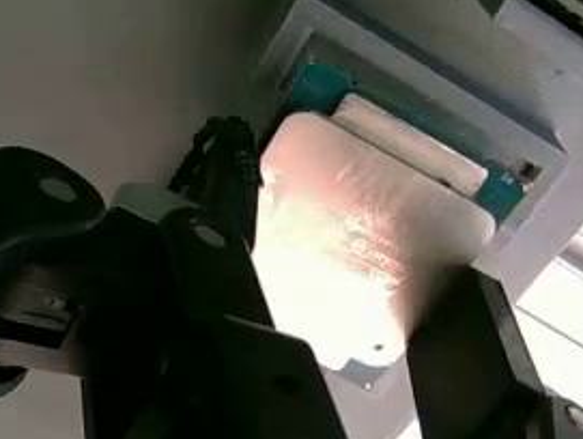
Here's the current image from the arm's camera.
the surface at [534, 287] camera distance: 0.19 m
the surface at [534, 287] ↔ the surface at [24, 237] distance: 0.12 m
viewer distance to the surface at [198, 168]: 0.14 m
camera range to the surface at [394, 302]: 0.16 m
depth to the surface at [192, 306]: 0.10 m
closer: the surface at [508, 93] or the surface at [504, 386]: the surface at [504, 386]
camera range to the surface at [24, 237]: 0.10 m
